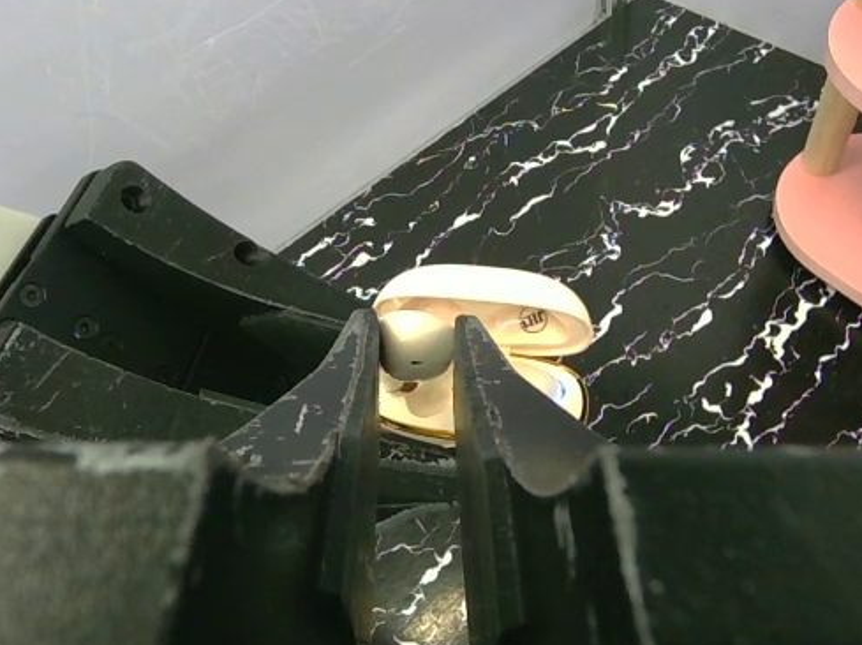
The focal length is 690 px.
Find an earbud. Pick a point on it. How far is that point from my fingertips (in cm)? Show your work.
Where the fingertips would meet: at (418, 330), depth: about 14.9 cm
Earbud: at (409, 335), depth: about 14.7 cm
Forward = object depth - fingertip depth = 14.7 - 14.9 = -0.2 cm
Right of the fingertips: about -0.2 cm
Down from the fingertips: about 0.1 cm
Distance = sqrt(forward^2 + right^2 + down^2) = sqrt((-0.2)^2 + (-0.2)^2 + 0.1^2) = 0.3 cm
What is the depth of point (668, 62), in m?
0.781
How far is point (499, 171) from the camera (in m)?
0.727
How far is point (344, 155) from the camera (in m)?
0.752
